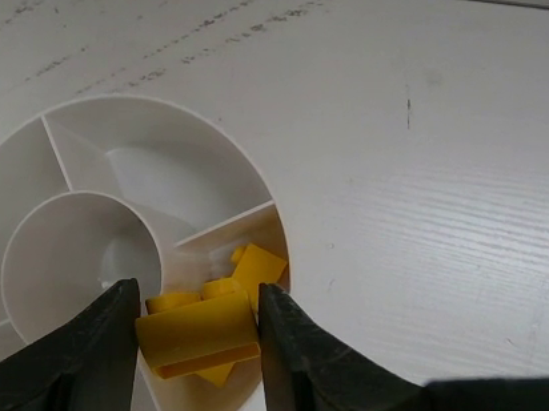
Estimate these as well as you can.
Question: Distance from camera to the point at [8, 83]: does it exceed 20 centimeters?
Answer: Yes.

Question: Distance from camera to the point at [355, 59]: does it exceed 60 centimeters?
Answer: No.

Question: Distance from camera to the point at [95, 123]: does it exceed 10 centimeters?
Answer: Yes.

